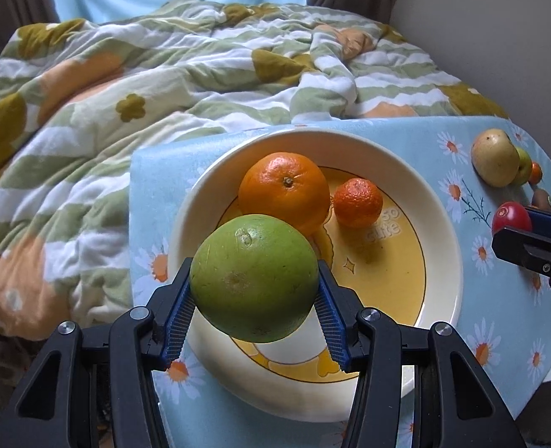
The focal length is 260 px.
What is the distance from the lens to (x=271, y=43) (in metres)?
0.645

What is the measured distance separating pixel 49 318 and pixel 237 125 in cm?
48.8

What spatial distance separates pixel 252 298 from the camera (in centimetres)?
8.1

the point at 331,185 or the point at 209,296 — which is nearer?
the point at 209,296

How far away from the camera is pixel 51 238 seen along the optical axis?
1.072 feet

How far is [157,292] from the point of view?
0.088m

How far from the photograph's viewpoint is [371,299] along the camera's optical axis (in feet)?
0.546

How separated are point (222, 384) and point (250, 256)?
3.01 inches

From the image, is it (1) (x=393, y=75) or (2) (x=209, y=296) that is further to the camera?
(1) (x=393, y=75)

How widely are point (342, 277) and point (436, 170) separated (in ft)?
0.563

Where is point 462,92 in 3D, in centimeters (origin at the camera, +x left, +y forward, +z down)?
(-55.7, 53.5, -35.8)

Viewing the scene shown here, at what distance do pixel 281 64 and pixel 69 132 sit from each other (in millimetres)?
501

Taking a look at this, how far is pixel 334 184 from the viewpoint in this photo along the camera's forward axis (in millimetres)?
203

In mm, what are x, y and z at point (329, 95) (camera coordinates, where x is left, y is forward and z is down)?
(-105, 431, -235)

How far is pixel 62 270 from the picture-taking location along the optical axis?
309mm

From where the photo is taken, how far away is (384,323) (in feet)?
0.249

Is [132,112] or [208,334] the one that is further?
[132,112]

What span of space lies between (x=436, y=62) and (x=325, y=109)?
950mm

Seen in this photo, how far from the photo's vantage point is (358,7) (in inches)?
38.59

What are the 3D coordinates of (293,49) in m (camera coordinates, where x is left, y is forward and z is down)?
(-0.062, 0.625, -0.500)

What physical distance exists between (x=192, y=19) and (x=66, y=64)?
0.486 m

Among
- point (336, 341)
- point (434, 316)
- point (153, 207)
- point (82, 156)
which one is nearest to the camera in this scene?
point (336, 341)

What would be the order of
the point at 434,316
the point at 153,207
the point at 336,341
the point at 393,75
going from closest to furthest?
the point at 336,341, the point at 434,316, the point at 153,207, the point at 393,75
